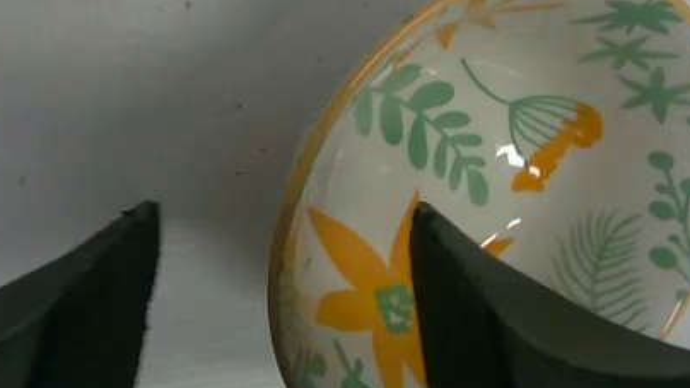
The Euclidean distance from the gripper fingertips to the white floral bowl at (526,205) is 81 millimetres.
